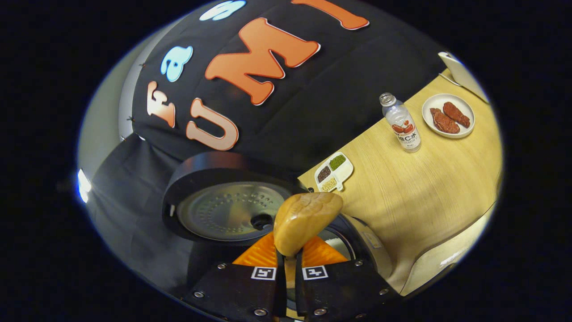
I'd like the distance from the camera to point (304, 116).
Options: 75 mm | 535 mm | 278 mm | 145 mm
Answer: 535 mm
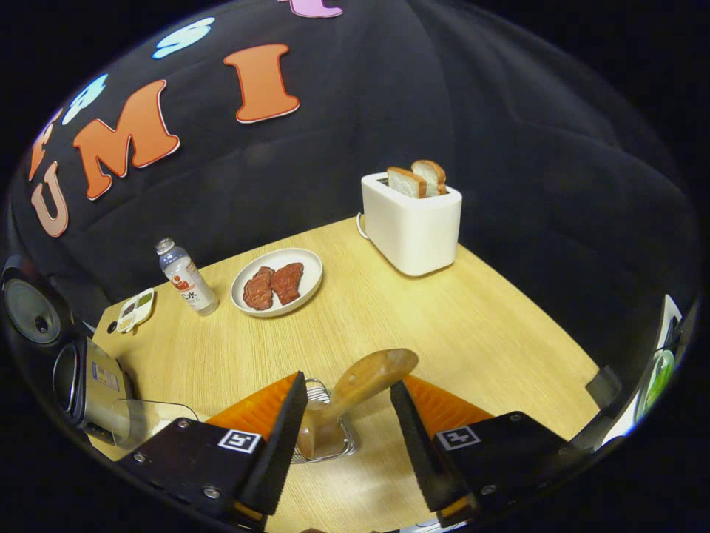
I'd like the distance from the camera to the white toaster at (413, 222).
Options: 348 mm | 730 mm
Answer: 348 mm
